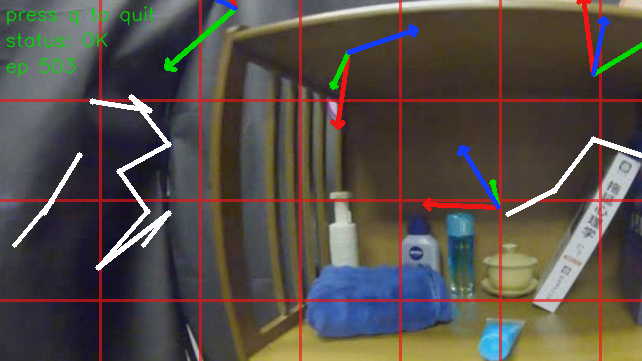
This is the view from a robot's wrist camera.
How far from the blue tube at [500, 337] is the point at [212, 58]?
About 81.1 cm
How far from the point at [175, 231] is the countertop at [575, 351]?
About 74.8 cm
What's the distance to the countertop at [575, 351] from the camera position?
About 28.9 cm
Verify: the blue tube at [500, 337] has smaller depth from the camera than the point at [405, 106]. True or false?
True
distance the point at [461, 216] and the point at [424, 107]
About 24.1 cm
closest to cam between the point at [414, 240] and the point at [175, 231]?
The point at [414, 240]
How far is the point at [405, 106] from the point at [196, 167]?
About 44.0 cm
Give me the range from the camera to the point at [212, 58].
About 81.1 cm
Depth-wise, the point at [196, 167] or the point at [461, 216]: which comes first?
The point at [461, 216]
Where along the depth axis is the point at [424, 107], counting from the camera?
About 65.3 cm
